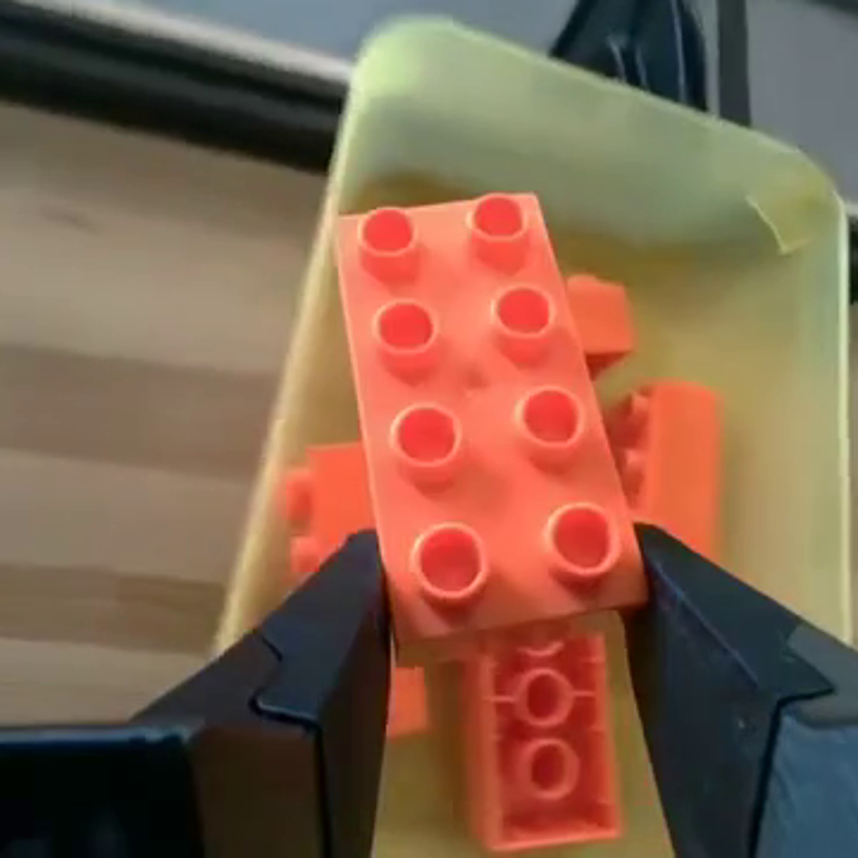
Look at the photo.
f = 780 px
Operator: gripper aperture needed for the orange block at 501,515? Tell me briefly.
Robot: Width-wise, the orange block at 501,515 comes in at 3.0 cm.
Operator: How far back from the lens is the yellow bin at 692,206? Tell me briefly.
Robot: From the lens, the yellow bin at 692,206 is about 21.9 cm away.
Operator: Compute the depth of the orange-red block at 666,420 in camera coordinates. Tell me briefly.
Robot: Measured from the camera, the orange-red block at 666,420 is 19.9 cm away.
